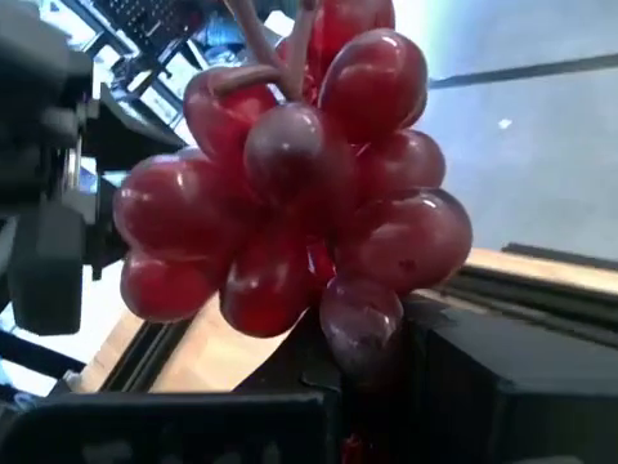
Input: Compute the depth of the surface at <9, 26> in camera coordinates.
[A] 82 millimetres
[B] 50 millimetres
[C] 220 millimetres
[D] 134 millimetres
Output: C
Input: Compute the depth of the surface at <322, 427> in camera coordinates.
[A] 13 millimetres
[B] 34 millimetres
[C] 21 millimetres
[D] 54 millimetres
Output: B
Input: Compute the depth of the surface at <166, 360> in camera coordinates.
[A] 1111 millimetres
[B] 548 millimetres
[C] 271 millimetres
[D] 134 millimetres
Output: B
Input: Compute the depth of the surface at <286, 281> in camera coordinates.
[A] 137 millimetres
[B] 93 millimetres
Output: B
